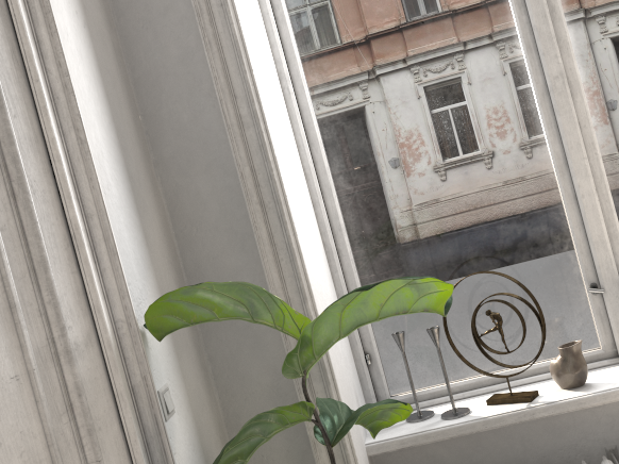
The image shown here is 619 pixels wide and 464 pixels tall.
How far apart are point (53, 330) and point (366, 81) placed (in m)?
1.56

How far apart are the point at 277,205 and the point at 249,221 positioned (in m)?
0.10

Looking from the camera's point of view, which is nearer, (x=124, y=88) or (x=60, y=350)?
(x=60, y=350)

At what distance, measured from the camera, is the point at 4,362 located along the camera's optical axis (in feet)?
6.29

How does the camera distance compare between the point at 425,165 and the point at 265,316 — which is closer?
the point at 265,316

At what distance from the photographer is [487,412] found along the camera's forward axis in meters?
2.99

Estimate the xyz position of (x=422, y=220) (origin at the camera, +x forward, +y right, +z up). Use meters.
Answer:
(3.21, 0.39, 0.04)

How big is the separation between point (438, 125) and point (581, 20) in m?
0.58

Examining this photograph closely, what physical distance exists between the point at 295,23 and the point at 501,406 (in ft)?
4.72

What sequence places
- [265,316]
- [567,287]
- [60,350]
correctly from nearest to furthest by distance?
[60,350], [265,316], [567,287]

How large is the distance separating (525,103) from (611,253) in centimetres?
57

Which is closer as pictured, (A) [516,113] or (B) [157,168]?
(B) [157,168]

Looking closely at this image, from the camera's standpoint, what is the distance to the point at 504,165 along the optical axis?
316 cm

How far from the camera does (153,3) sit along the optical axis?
2.75 m

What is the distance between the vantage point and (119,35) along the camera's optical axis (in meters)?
2.77

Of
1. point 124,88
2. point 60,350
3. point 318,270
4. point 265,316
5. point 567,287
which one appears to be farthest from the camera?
point 567,287

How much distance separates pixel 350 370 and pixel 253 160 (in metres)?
0.81

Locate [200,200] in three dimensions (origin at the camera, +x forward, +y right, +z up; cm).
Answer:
(279, -32, 9)

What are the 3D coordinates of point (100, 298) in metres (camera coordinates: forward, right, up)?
(2.14, -0.47, -0.15)

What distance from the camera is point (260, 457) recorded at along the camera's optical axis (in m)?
2.84

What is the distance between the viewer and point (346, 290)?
323cm

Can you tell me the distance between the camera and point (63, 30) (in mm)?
2343

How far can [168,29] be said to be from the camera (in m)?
2.75
